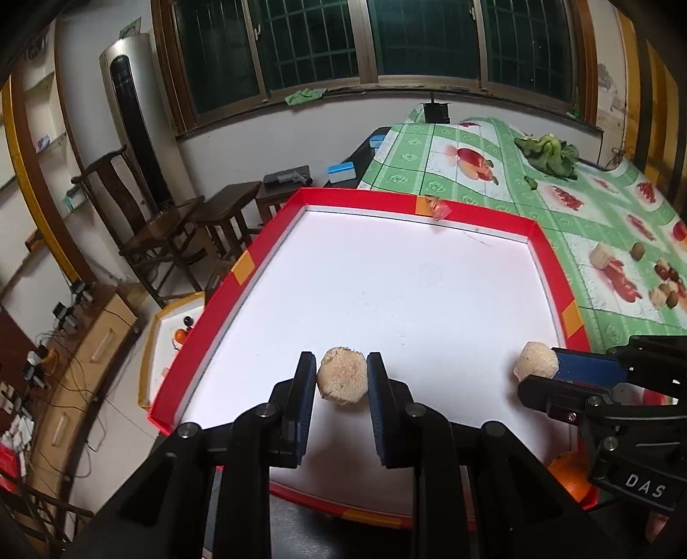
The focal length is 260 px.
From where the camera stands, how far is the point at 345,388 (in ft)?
0.363

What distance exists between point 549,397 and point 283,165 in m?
1.614

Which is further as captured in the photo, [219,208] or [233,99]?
[233,99]

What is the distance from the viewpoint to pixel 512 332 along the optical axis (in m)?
0.157

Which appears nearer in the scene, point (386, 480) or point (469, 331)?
point (386, 480)

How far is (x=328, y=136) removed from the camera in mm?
1256

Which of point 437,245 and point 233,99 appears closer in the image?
point 437,245

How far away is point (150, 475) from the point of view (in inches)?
1.73

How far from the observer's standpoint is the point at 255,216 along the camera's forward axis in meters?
1.635

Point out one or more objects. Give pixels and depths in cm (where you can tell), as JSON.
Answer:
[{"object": "red-rimmed tray", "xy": [472, 214], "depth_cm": 23.0}, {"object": "green tablecloth", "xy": [610, 241]}]

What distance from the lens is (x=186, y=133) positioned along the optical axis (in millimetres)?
1320

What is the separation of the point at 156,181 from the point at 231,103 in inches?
26.65

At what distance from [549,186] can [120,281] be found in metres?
2.158

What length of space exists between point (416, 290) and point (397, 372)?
0.227 feet

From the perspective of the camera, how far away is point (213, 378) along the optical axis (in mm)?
155

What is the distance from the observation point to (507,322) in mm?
163

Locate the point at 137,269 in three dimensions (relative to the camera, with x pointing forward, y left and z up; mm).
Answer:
(1150, 1130, 118)

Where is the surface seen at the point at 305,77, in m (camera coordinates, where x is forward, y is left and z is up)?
(1.184, 0.212, 1.267)
